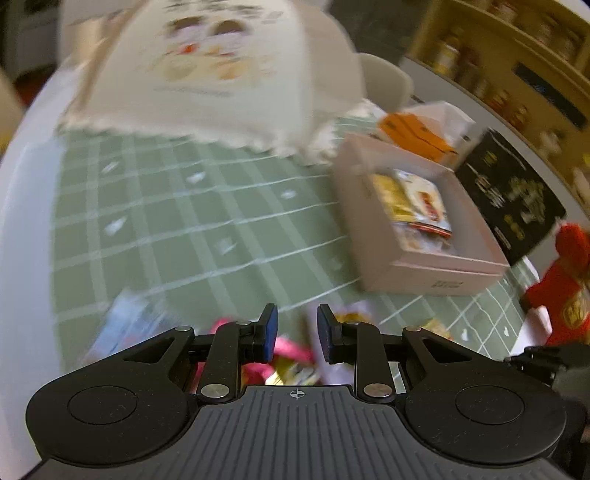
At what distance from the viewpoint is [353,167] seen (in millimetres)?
311

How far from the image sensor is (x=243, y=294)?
221mm

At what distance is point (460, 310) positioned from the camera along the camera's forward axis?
0.949ft

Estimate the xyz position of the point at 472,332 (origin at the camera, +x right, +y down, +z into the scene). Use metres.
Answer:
(0.214, 0.107, 0.272)

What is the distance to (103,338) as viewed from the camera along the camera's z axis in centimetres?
14.7

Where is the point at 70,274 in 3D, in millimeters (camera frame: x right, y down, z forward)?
(-190, 26, 174)

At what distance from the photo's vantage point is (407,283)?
25.6 centimetres

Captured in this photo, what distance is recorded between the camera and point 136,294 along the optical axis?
188 mm

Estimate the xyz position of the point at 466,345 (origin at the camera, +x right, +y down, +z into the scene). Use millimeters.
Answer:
(194, 115, 255)

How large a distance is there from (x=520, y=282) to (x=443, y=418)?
51.5cm

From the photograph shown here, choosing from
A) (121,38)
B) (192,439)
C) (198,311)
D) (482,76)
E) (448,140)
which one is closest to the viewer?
(192,439)

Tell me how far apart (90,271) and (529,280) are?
0.687 meters

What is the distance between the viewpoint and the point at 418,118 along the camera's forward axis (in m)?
0.476

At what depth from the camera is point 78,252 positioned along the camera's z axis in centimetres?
18.8

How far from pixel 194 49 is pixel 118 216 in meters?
0.266

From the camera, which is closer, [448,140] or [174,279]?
[174,279]

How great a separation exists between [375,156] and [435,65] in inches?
51.51

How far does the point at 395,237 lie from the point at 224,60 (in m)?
0.332

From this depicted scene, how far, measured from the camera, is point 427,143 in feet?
1.477

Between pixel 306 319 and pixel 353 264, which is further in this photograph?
pixel 353 264

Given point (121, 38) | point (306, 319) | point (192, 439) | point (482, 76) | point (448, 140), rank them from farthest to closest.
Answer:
point (482, 76), point (448, 140), point (121, 38), point (306, 319), point (192, 439)

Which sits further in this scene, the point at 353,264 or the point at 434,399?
the point at 353,264

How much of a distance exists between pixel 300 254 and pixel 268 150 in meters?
0.175
